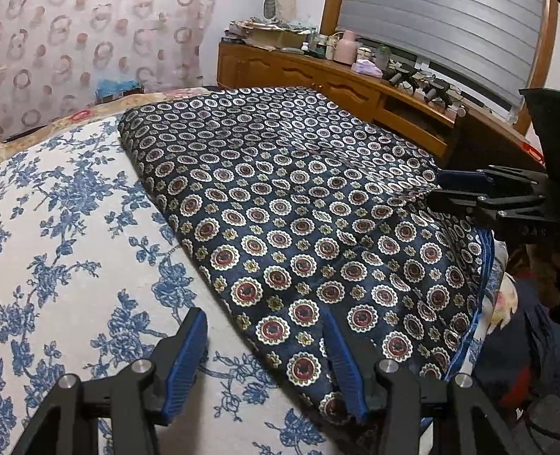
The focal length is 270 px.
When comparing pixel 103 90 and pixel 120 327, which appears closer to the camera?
pixel 120 327

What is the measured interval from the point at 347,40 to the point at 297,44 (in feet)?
1.111

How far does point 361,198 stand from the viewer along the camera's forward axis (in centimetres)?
19.6

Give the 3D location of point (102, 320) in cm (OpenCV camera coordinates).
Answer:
(-9.3, 4.8, 11.1)

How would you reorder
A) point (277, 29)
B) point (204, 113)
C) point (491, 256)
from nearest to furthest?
point (491, 256) < point (204, 113) < point (277, 29)

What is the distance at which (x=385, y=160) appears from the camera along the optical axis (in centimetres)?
27.9

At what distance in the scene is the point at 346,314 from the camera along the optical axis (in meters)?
0.126

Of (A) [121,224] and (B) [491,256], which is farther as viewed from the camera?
(B) [491,256]

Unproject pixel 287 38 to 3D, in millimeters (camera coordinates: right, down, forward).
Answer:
(67, -1241, 1424)

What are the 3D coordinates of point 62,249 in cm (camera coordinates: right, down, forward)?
(-14.6, 1.2, 13.6)

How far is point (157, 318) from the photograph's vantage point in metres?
0.121

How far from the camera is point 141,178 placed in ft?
0.667

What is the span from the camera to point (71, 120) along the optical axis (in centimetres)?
91.4

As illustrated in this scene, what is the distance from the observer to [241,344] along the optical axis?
0.395ft

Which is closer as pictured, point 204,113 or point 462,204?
point 462,204

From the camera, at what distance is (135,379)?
6.1 cm

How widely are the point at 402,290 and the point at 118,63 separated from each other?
2138 mm

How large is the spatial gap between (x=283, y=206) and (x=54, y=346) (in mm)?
168

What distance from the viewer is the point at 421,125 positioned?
1.057m

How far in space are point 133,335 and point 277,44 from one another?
1831 millimetres

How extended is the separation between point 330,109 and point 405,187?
0.172 meters

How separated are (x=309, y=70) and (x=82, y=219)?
1.532m

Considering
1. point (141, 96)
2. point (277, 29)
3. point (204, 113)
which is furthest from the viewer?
point (277, 29)
